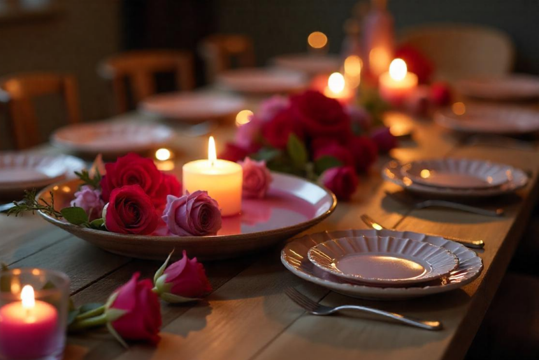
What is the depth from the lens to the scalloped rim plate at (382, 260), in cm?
102.2
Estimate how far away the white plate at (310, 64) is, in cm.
319.9
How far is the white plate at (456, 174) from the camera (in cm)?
154.5
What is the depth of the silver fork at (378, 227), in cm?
116.5
